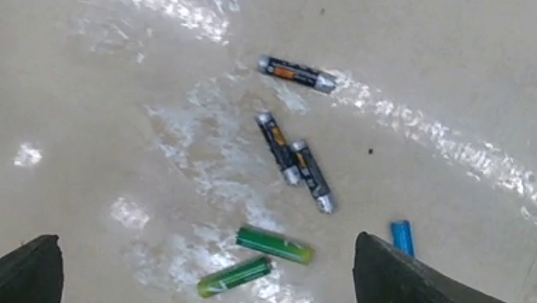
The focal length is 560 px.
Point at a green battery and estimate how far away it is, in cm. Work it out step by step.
Pixel: (221, 281)
Endpoints: (197, 290), (270, 263)
Apparent size = sqrt((270 - 197)^2 + (290 - 263)^2) = 78 px
True size: about 4.5 cm
Distance = focal length * true size / apparent size = 560 * 4.5 / 78 = 32.3 cm
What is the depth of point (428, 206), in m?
0.302
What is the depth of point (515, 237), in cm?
29.5
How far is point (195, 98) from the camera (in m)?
0.322
